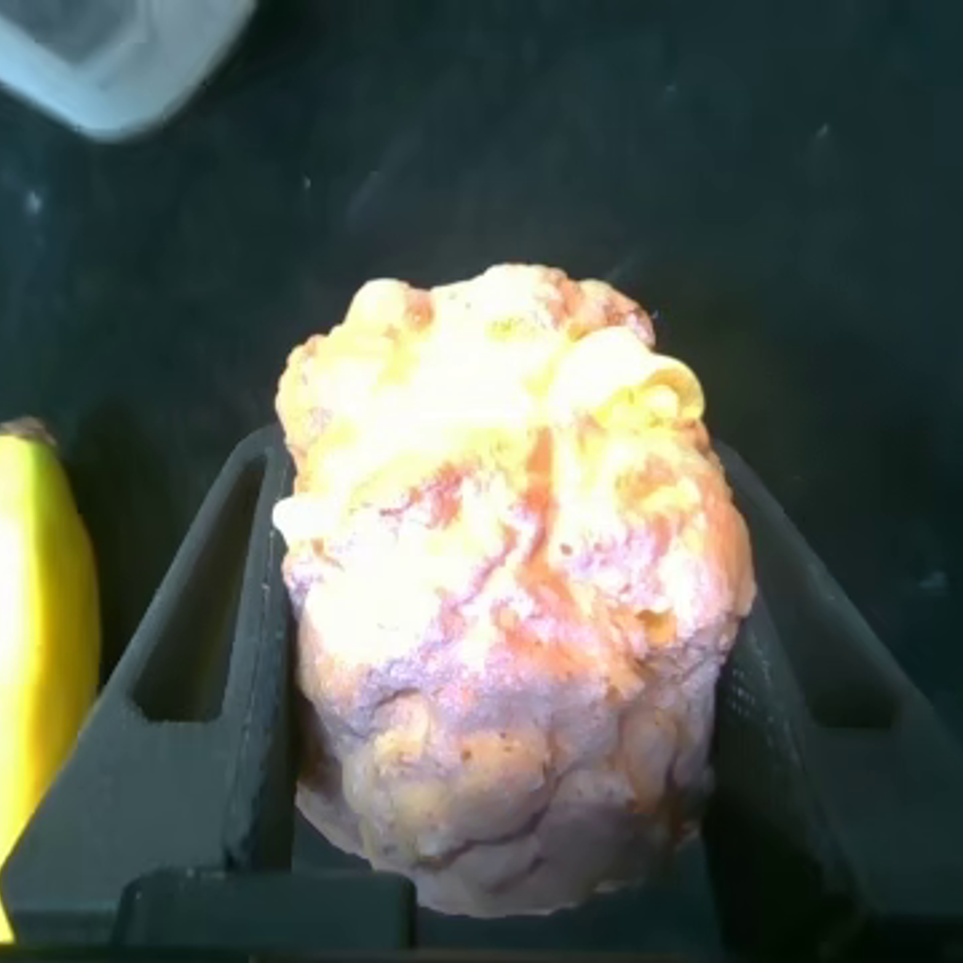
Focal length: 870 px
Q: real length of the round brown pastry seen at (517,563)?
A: 7.8 centimetres.
